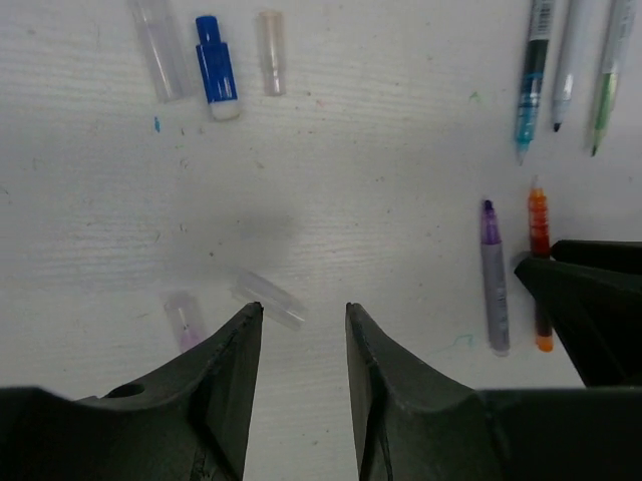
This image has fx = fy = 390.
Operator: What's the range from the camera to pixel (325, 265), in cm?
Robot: 21.0
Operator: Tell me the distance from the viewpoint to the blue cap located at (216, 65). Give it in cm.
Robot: 16.0
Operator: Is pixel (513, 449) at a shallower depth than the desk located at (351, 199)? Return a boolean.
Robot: True
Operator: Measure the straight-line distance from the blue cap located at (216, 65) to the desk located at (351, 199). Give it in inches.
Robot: 3.5
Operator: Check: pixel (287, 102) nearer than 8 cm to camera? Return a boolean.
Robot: False
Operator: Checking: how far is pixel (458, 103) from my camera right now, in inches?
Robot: 8.0
